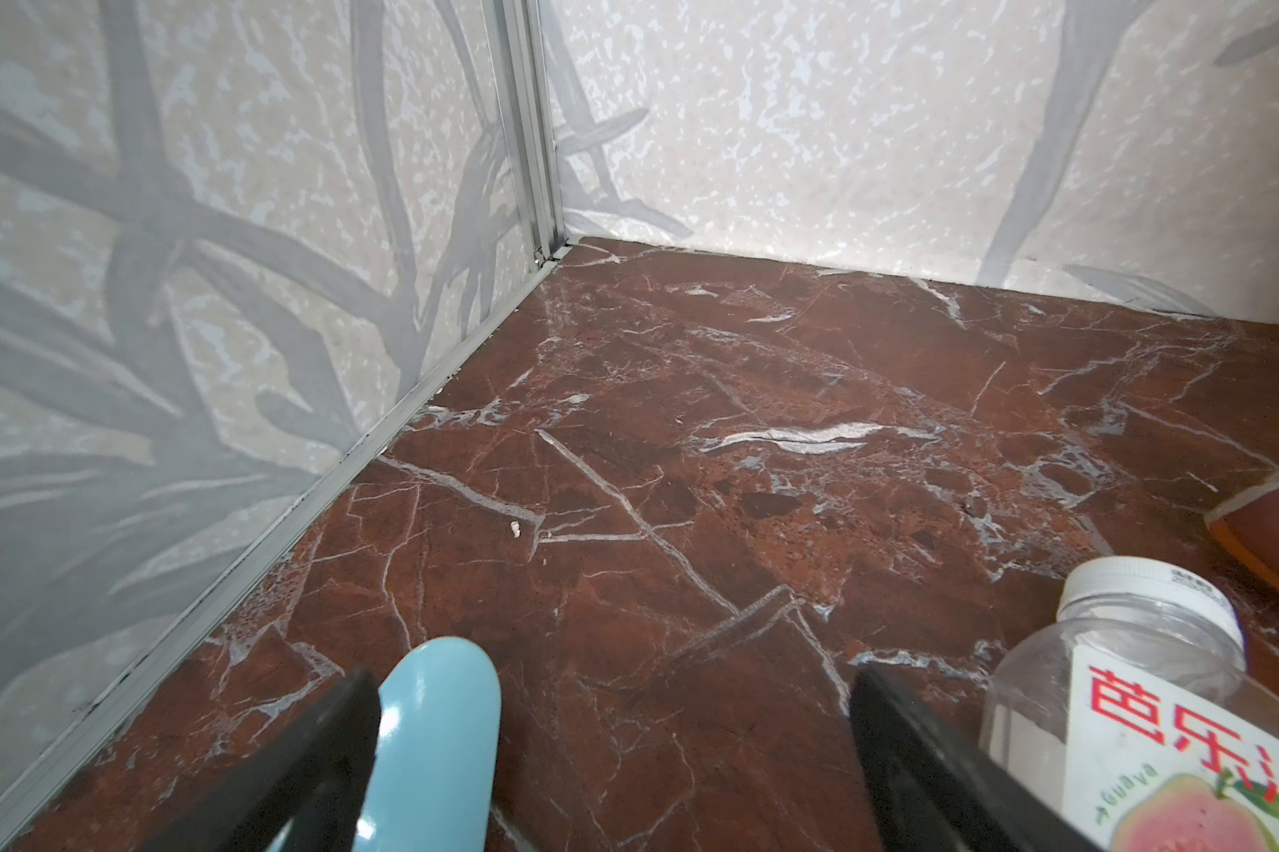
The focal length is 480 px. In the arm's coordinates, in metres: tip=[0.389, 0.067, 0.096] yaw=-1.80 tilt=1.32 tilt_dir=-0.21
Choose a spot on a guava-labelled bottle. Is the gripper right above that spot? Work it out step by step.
Guava-labelled bottle: pixel (1132, 708)
Going straight down, the gripper lands at: (628, 816)
Offset right in the picture: about 0.133 m
Offset up in the picture: about 0.010 m
Picture right, in the arm's axes = (cos(yaw), sin(yaw)) = (cos(-1.80), sin(-1.80)) = (-0.227, -0.974)
Picture up, in the arm's axes = (-sin(yaw), cos(yaw)) = (0.974, -0.227)
Move = offset right * picture right + offset up * picture up = 0.133 * (-0.227, -0.974) + 0.010 * (0.974, -0.227) = (-0.020, -0.132) m
Target = tip + move = (0.389, 0.067) + (-0.020, -0.132) = (0.369, -0.065) m
Length of the move = sqrt((-0.020)^2 + (-0.132)^2) = 0.134 m
Lined up (within 0.02 m)? 0.134 >= 0.02, so no
